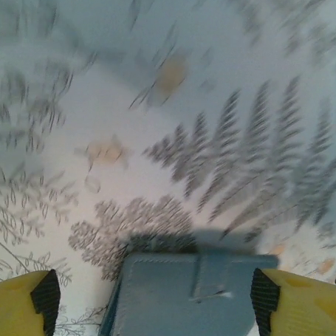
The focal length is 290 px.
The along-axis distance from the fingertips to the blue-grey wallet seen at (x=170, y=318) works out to 43 millimetres.
